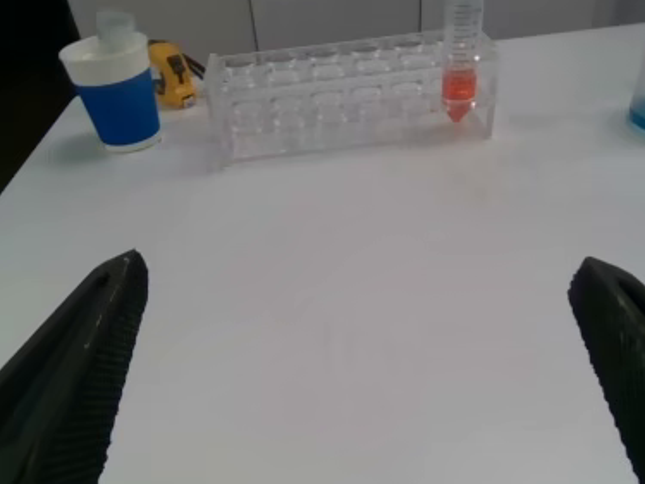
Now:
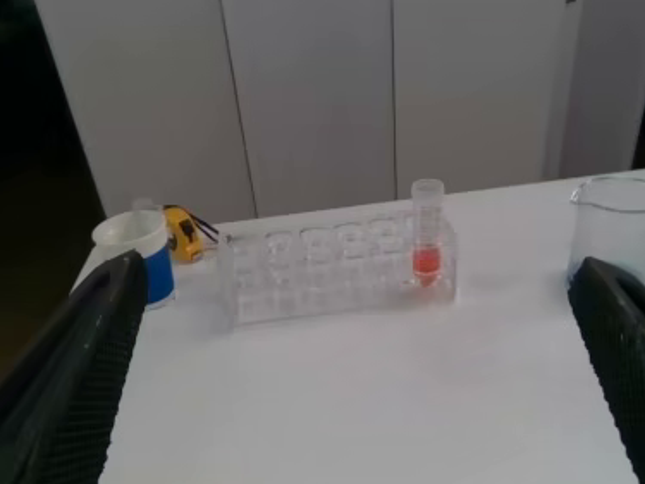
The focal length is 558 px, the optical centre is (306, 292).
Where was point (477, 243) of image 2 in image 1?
[518, 85]
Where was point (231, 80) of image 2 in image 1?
out of view
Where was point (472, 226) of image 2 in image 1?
[512, 69]
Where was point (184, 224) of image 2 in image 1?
[173, 61]
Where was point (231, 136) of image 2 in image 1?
[238, 14]
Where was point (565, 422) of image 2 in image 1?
[628, 256]
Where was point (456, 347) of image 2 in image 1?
[492, 182]
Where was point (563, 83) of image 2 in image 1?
out of view
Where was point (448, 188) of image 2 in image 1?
hidden
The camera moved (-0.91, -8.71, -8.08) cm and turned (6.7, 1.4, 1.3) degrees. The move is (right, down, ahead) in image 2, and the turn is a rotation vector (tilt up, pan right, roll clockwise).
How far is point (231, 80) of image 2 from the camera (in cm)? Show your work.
Same point in image 1: out of view, so can't triangulate
Depth by eye: about 135.7 cm
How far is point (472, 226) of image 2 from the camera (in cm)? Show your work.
Same point in image 1: (512, 69)
Lens distortion: small
With the camera's turn undone = (512, 69) rotated by (-6.7, -1.4, -1.3) degrees = (485, 139)
Shift in y = 139 - 226 = -87 px
Pixels from centre = 139 - 292 = -153 px
Depth = (focal length * move down - pixels from centre * move ahead) / shift = (558 * (-8.71) - (-153) * (-8.08)) / (-87) = (-4860.18 - 1236.24) / (-87) = -6096.42 / (-87) = 70.1 cm
